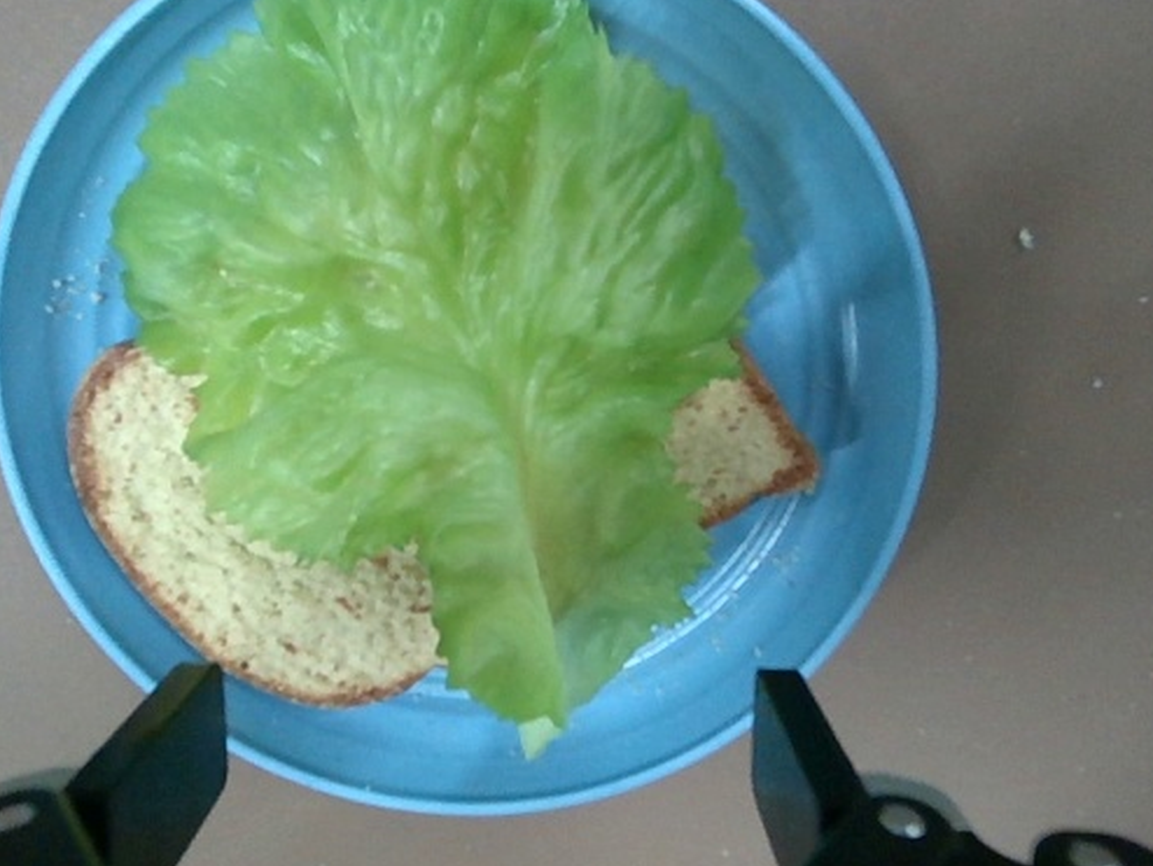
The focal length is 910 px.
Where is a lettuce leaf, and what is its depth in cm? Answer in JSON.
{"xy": [449, 309], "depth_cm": 16.5}
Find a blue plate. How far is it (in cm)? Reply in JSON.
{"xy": [834, 299], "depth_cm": 19.1}
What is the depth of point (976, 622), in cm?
22.4
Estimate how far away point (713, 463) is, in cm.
19.3
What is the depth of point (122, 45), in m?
0.171
